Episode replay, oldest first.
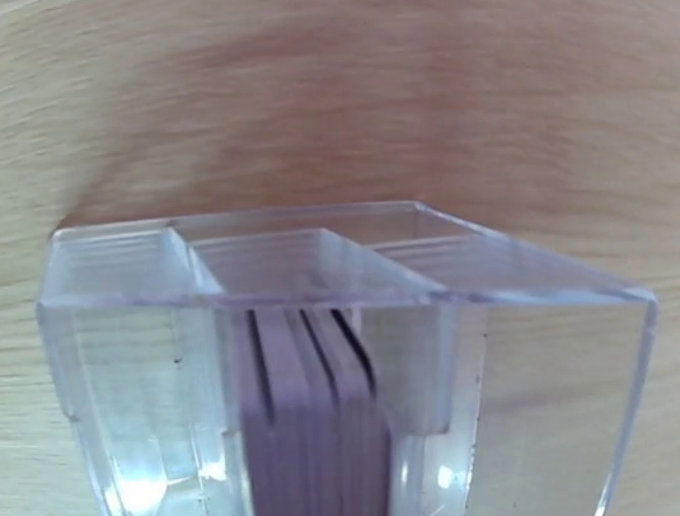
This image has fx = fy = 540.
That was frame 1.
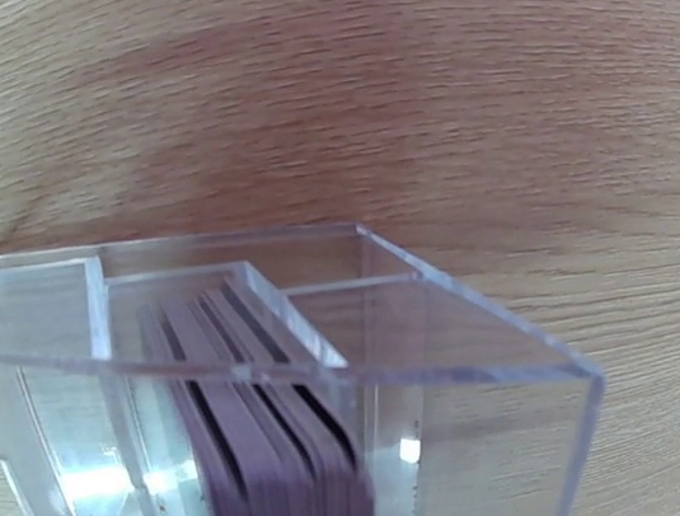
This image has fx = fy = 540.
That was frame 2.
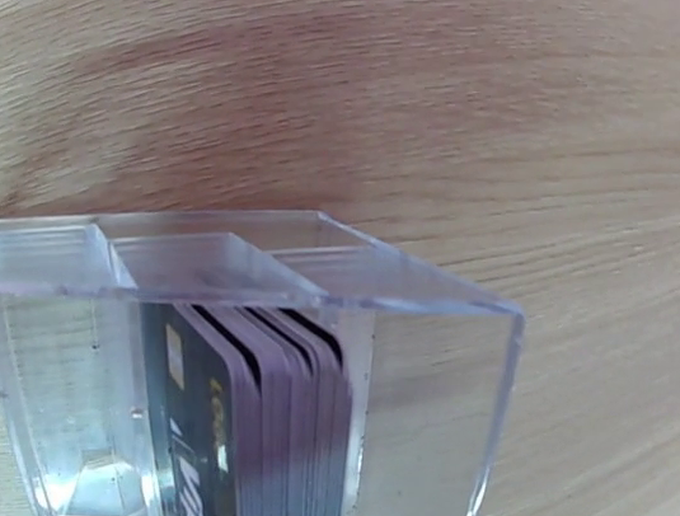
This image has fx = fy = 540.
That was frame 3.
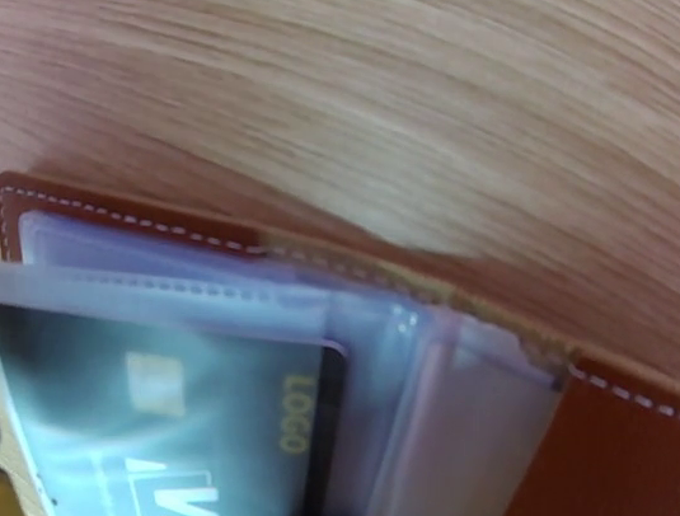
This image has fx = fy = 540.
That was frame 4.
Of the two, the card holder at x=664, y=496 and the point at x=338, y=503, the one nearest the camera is the card holder at x=664, y=496.
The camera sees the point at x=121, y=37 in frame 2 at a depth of 10.0 centimetres.
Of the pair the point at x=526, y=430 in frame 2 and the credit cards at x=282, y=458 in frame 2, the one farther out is the point at x=526, y=430 in frame 2.
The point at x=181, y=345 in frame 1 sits 12.4 centimetres from the camera.
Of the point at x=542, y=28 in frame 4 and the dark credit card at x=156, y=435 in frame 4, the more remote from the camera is the dark credit card at x=156, y=435 in frame 4.
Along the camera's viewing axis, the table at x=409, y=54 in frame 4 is 5.8 centimetres out.
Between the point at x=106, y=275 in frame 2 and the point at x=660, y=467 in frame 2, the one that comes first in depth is the point at x=106, y=275 in frame 2.
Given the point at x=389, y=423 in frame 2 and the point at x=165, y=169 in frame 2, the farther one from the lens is the point at x=389, y=423 in frame 2.
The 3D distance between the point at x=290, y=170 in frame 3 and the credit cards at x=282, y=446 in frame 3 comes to 7.9 centimetres.
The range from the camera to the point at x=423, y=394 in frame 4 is 6.9 centimetres.
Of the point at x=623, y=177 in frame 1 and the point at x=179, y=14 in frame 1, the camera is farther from the point at x=623, y=177 in frame 1.
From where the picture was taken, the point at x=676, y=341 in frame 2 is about 13.8 centimetres away.
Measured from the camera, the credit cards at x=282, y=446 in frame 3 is 7.5 centimetres away.
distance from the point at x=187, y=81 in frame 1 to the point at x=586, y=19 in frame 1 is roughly 10.4 centimetres
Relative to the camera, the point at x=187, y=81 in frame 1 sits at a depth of 11.5 centimetres.
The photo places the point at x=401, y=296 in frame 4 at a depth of 6.8 centimetres.
